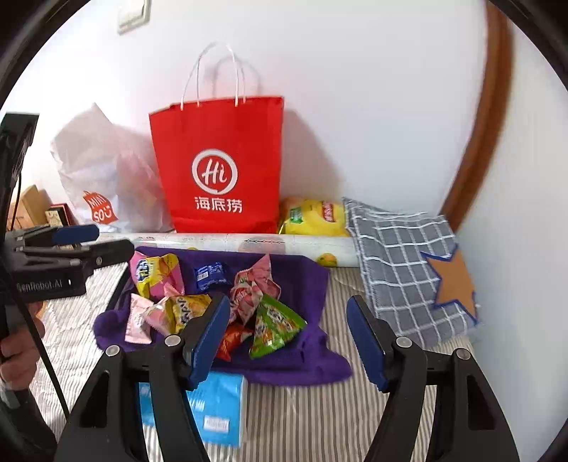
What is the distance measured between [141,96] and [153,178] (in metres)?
0.192

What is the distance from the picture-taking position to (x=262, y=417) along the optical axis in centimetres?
20.7

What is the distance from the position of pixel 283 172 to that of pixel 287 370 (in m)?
0.381

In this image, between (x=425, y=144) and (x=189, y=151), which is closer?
(x=189, y=151)

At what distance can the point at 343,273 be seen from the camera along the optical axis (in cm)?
40.4

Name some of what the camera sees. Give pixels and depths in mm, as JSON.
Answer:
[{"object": "paper roll", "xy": [241, 243], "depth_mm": 380}, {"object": "blue pack", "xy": [219, 409], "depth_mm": 167}, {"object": "purple cloth", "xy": [312, 284], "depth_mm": 348}, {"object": "green packet", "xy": [274, 325], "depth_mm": 253}, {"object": "red bag", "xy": [219, 167], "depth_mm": 337}]

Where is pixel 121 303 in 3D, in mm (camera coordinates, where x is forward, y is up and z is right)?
(281, -105, -283)

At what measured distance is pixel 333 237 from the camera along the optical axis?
1.362 ft

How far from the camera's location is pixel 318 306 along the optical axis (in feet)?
1.027

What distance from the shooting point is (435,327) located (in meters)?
0.286

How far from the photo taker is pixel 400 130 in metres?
0.378

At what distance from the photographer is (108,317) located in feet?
0.787

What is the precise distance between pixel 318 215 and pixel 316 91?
25.4 cm

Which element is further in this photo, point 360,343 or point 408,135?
point 408,135

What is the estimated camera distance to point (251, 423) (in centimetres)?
19.8

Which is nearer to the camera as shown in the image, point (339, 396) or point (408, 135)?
point (339, 396)

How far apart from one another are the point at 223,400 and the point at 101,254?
179 mm

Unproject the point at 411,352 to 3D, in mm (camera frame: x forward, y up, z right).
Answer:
(64, -40, 45)
